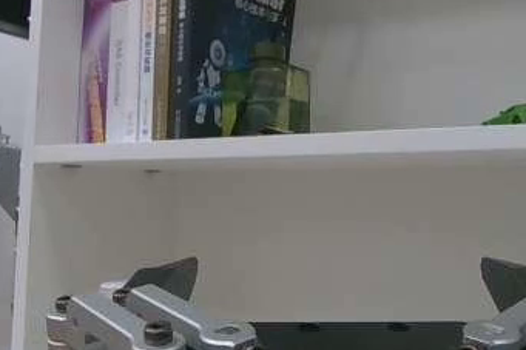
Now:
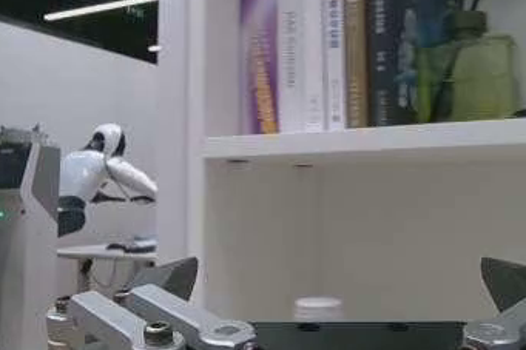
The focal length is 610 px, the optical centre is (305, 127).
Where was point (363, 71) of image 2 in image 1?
[166, 93]
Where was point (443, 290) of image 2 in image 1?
[266, 282]
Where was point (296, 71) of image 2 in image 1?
[120, 91]
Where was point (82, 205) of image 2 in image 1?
hidden
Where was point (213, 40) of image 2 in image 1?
[49, 64]
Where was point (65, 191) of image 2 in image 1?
hidden
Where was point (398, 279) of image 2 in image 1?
[232, 272]
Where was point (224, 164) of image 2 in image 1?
[59, 168]
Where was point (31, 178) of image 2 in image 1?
out of view
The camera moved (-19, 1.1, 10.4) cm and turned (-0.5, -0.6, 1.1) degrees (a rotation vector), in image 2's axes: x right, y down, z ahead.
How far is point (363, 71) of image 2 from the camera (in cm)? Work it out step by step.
Match in image 1: (166, 93)
Lens distortion: small
With the camera's turn undone = (166, 93) rotated by (0.5, 0.6, -1.1) degrees = (172, 90)
Shift in x = 172 - 363 = -191 px
Pixels from centre = 172 - 305 = -133 px
Depth = (focal length × move right - pixels from centre × move ahead) / shift = (610 × (-19) - (-133) × 10.4) / (-191) = (-11590 - (-1383.2)) / (-191) = -10206.8 / (-191) = 53.4 cm
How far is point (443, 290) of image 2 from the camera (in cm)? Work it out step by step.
Match in image 1: (266, 282)
Lens distortion: small
With the camera's turn undone = (266, 282) rotated by (0.5, 0.6, -1.1) degrees = (275, 277)
Shift in x = 275 - 443 = -168 px
Pixels from centre = 275 - 305 = -30 px
Depth = (focal length × move right - pixels from centre × move ahead) / shift = (610 × (-19) - (-30) × 10.4) / (-168) = (-11590 - (-312)) / (-168) = -11278 / (-168) = 67.1 cm
